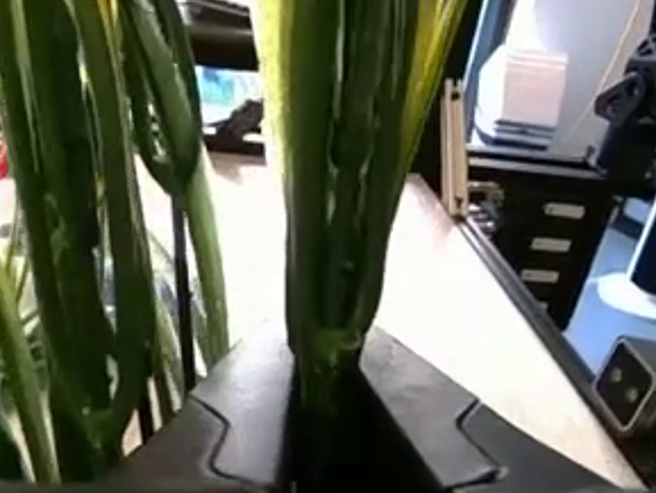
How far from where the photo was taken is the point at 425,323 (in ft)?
1.853

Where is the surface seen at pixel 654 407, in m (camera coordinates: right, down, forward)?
(0.186, 0.093, 0.454)

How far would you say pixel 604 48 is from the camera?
138.45 inches

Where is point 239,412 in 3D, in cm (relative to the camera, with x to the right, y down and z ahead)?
(-0.9, 1.7, 7.4)

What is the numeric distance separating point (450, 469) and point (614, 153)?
89.4cm

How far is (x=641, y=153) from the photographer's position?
0.890 metres

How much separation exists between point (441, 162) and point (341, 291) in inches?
29.05

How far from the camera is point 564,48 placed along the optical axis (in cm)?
349.2

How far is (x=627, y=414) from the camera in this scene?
1.544 ft

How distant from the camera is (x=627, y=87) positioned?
2.787 feet

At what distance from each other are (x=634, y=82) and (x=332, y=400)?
84.2cm

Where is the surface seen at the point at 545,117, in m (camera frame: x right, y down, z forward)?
(1.002, -0.608, 3.583)

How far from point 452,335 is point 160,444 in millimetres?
505

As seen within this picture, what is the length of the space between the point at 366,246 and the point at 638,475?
421mm

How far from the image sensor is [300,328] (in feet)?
0.295

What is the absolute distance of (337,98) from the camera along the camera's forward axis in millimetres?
87

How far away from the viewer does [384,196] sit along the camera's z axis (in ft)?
0.296
